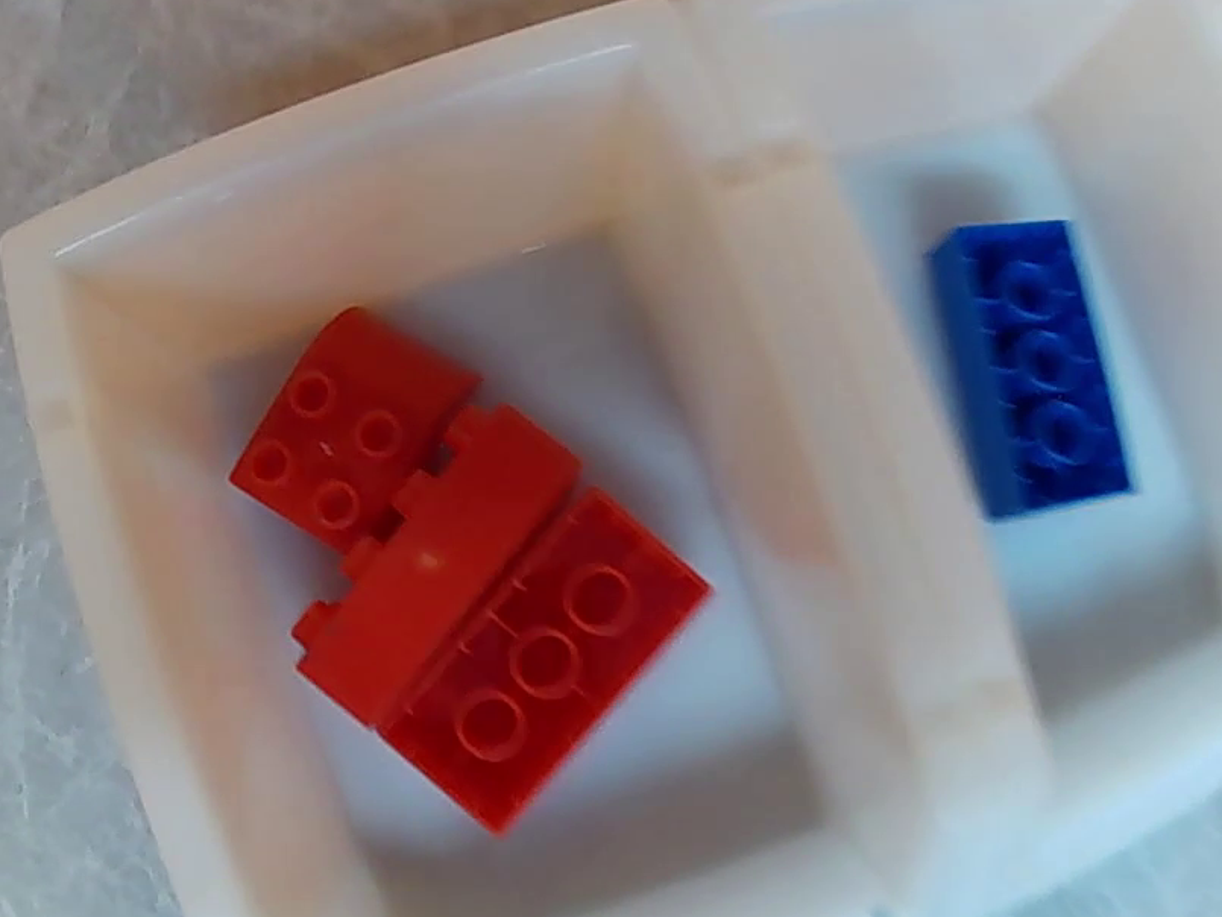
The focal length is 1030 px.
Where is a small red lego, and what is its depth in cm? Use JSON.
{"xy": [368, 400], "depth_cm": 20.2}
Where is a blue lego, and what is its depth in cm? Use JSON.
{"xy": [1042, 427], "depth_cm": 20.2}
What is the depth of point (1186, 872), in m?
0.213
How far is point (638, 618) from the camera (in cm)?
19.7
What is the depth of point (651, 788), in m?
0.214
